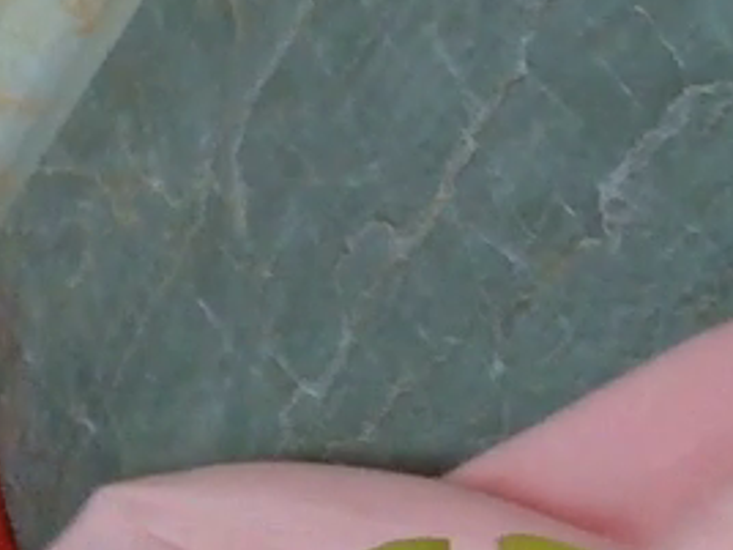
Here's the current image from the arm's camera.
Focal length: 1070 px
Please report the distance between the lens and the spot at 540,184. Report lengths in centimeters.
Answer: 23.1
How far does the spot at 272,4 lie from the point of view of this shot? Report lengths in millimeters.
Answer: 300
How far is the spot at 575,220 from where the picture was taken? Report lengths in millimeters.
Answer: 224
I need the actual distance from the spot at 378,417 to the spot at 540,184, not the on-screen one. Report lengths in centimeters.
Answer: 8.4
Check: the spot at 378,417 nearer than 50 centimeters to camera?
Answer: yes
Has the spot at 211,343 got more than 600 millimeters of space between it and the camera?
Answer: no
